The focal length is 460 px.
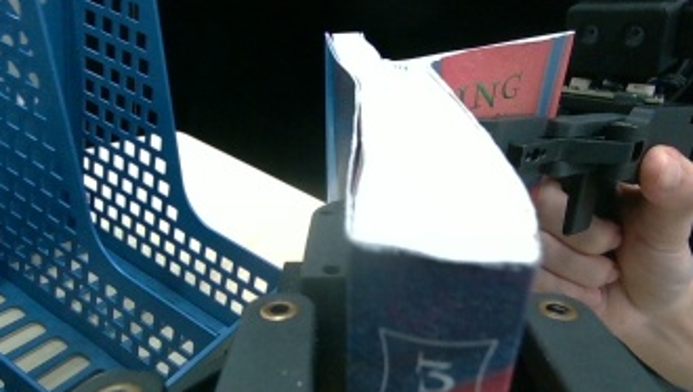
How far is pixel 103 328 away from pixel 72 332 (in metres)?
0.037

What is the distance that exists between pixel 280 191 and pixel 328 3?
85.0 cm

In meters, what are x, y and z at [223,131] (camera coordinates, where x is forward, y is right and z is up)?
(1.606, -0.430, 0.227)

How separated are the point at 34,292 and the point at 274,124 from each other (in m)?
1.198

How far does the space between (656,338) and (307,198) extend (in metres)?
0.479

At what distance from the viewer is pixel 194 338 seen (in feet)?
0.944

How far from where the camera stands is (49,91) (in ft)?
0.897

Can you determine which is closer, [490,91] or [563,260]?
[490,91]

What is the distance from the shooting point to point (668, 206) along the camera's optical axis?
179 millimetres

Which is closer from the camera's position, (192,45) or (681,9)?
(681,9)

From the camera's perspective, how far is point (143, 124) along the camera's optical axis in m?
0.366

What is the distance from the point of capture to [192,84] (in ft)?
5.238

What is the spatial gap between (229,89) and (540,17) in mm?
964

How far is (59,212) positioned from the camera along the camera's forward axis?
310mm

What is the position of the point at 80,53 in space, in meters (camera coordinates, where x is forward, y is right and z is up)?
(0.372, -0.215, 0.116)

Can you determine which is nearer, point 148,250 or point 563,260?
point 563,260

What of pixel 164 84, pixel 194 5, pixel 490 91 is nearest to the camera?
pixel 490 91

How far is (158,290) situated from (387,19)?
105.5cm

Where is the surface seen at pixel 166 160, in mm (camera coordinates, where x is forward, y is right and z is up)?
(365, -143, 28)

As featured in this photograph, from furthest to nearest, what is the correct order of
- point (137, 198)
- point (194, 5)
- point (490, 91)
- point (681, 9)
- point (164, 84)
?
point (194, 5), point (137, 198), point (164, 84), point (681, 9), point (490, 91)

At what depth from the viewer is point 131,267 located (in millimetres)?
420

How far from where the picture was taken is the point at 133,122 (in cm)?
37.1

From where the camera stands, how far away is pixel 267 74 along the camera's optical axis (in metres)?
1.460
